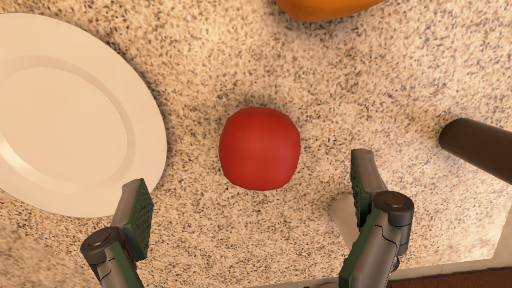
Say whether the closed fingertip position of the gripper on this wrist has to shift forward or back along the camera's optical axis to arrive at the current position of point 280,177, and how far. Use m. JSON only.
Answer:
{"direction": "forward", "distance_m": 0.121}

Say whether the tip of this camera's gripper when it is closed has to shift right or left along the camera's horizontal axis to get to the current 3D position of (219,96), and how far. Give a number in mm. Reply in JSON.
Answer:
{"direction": "left", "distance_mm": 50}

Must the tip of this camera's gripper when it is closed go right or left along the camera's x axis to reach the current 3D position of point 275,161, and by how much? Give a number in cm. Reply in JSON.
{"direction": "right", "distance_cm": 2.8}

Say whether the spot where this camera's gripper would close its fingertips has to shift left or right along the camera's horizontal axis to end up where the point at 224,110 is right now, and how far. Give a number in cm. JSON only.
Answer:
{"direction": "left", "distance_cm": 4.3}

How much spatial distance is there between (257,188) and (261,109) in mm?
101

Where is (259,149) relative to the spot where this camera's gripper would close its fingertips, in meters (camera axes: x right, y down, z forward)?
(0.009, -0.018, 0.102)

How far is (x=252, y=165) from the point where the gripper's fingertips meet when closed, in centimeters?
10.7

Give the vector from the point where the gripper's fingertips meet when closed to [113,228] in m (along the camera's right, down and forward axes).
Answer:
(-0.063, 0.016, -0.049)

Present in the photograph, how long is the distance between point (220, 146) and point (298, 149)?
9.8 centimetres

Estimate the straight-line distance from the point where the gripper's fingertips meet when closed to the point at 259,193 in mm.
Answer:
262

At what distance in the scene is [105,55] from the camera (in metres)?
0.302

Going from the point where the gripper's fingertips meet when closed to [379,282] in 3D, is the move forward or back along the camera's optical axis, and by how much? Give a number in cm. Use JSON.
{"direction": "back", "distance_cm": 8.1}

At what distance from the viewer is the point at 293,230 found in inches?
17.54

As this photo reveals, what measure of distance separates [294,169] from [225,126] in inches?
4.07

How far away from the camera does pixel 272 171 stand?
26.9cm

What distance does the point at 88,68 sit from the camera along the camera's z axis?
0.309 m

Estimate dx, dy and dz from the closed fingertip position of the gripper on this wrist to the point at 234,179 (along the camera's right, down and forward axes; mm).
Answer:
(-22, 20, 125)

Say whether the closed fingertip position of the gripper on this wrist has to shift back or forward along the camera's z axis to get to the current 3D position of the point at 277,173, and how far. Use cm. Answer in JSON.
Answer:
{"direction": "forward", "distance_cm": 11.6}

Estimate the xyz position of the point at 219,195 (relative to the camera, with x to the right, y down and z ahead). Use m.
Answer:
(-0.066, 0.093, 0.410)

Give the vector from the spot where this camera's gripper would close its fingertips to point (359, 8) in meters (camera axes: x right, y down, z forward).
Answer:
(0.105, -0.155, 0.063)
